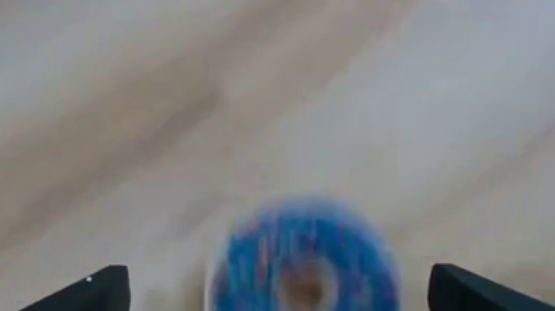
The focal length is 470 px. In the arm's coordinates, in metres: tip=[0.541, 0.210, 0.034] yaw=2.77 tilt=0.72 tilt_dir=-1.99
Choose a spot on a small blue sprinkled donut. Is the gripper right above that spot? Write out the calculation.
Small blue sprinkled donut: pixel (304, 294)
Spot straight below the gripper: (283, 289)
Error right in the image ≈ 0.002 m
Error up in the image ≈ -0.003 m
Image right, in the arm's axes = (cos(yaw), sin(yaw)) = (cos(2.77), sin(2.77)) = (-0.932, 0.363)
Image up, in the arm's axes = (-sin(yaw), cos(yaw)) = (-0.363, -0.932)
Move = error right × image right + error up × image up = 0.002 × (-0.932, 0.363) + (-0.003) × (-0.363, -0.932) = (-0.001, 0.004) m
New position = tip + move = (0.541, 0.210) + (-0.001, 0.004) = (0.540, 0.214) m
Length of the move = √((-0.001)² + 0.004²) = 0.004 m
Lined up (within 0.02 m)? 0.004 < 0.02, so yes
